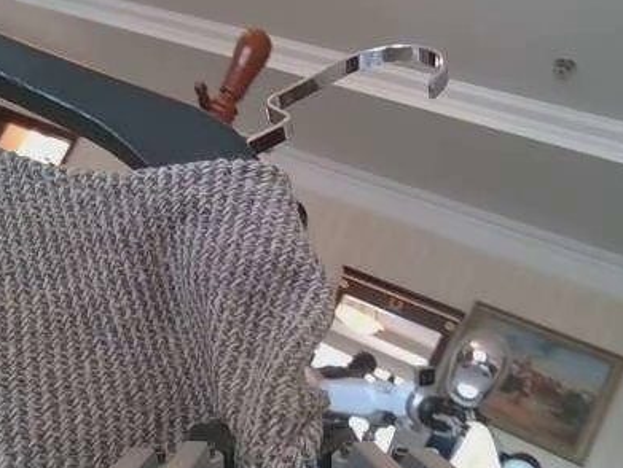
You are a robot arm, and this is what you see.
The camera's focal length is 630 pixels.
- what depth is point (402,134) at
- Somewhere near 133.2 inches.
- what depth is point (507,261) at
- Somewhere near 146.4 inches.
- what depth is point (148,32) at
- Somewhere near 140.7 inches.
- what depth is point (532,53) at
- Somewhere near 102.9 inches.
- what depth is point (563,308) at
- Somewhere near 140.3 inches.
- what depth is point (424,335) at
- Somewhere near 141.7 inches.
